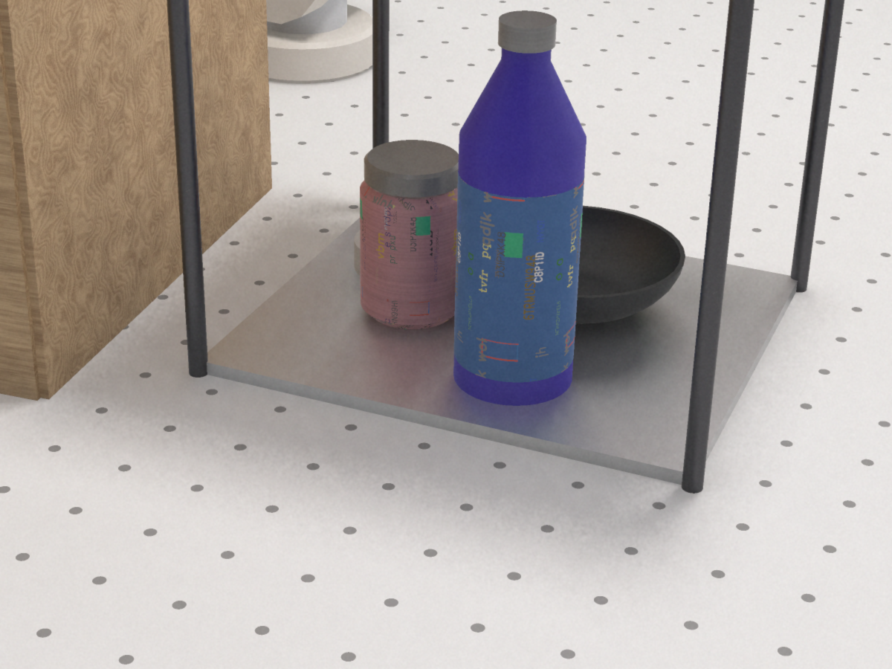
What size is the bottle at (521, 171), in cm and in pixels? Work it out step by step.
Actual size ≈ 21.6 cm
Edges: (515, 405), (526, 11)
Size in the image = √((526 − 515)² + (405 − 11)²) = 394 px
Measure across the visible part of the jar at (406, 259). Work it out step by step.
Actual size ≈ 11.2 cm
Edges: (405, 328), (410, 140)
Size in the image = √((410 − 405)² + (328 − 140)²) = 188 px
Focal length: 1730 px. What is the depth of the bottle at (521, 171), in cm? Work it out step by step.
Depth = focal length × actual size / size in the image = 1730 × 21.6 / 394 = 94.8 cm
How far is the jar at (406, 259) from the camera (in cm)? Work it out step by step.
Depth = focal length × actual size / size in the image = 1730 × 11.2 / 188 = 103.1 cm
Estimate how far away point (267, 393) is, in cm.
98.4
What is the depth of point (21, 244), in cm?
92.8
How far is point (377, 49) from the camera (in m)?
1.15
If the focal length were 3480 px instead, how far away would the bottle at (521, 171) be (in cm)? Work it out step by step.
Depth = focal length × actual size / size in the image = 3480 × 21.6 / 394 = 190.8 cm
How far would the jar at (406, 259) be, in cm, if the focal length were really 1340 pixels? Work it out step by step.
Depth = focal length × actual size / size in the image = 1340 × 11.2 / 188 = 79.8 cm
